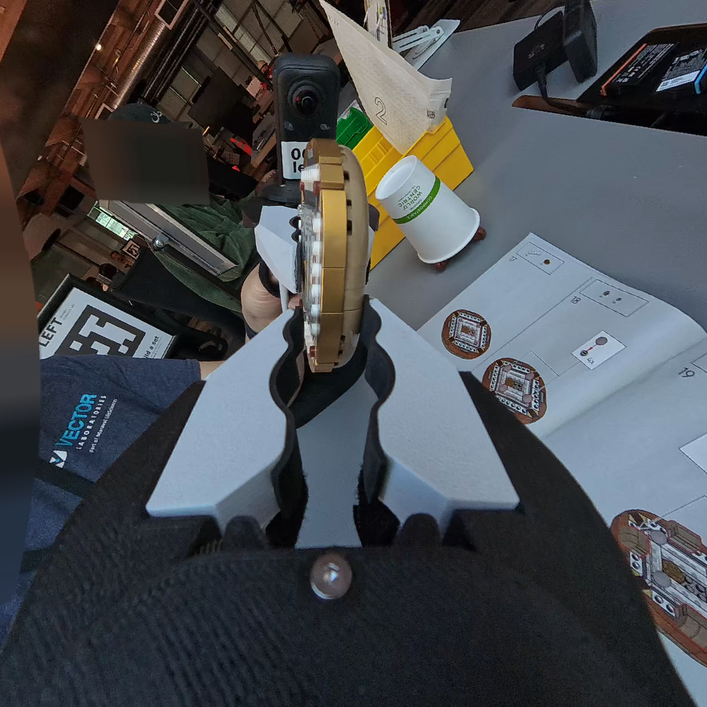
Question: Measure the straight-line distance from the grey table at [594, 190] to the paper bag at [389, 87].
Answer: 29.9 cm.

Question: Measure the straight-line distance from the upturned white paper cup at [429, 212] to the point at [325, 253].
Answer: 32.7 cm.

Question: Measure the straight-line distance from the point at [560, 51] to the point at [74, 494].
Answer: 80.7 cm.

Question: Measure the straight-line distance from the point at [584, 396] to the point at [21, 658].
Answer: 30.8 cm.

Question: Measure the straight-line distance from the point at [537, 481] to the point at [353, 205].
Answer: 9.4 cm.

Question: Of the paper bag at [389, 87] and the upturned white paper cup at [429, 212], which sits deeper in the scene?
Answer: The paper bag.

